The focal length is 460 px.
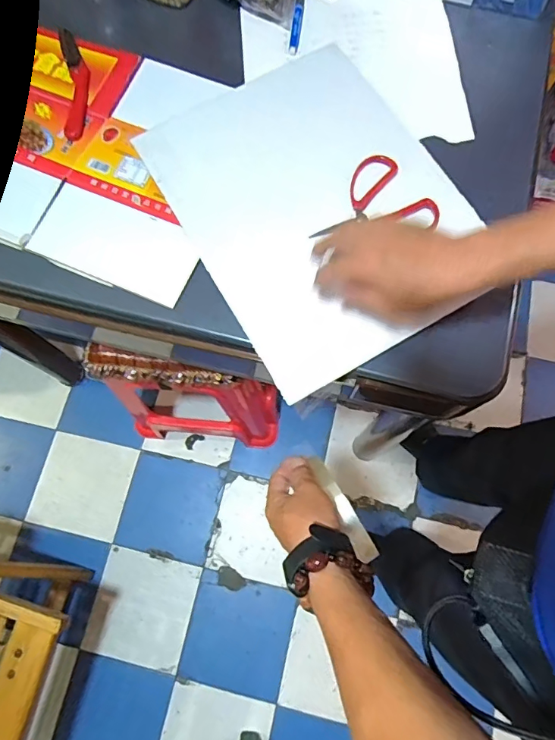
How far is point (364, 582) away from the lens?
15.01 inches

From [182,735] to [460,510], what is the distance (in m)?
0.845

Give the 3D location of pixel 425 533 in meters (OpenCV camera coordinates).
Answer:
(0.378, 0.417, 1.182)

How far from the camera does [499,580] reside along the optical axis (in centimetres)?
39.0

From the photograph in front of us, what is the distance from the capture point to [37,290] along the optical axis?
560mm

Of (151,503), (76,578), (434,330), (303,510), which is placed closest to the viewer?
(303,510)

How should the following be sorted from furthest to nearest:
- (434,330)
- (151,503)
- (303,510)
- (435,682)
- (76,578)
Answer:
(151,503) → (76,578) → (434,330) → (303,510) → (435,682)

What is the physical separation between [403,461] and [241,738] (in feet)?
2.429

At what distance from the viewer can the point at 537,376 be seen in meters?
1.309

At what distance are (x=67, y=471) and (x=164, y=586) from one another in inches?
15.34

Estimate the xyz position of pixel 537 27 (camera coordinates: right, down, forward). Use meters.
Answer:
(0.371, -0.487, 0.660)

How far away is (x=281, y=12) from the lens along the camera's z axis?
0.652m

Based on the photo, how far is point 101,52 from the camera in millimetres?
654

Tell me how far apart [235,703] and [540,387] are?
113.6 centimetres

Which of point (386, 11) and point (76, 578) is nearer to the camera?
point (386, 11)

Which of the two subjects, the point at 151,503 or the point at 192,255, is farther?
the point at 151,503

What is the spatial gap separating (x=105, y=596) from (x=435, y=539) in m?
0.834

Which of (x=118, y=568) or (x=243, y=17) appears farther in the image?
(x=118, y=568)

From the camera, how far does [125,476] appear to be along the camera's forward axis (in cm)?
122.2

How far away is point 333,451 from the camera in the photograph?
1.255 metres

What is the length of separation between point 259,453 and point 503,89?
952 millimetres

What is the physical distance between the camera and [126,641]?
1127 mm

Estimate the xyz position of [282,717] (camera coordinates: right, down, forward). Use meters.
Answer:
(0.011, 0.808, 1.078)
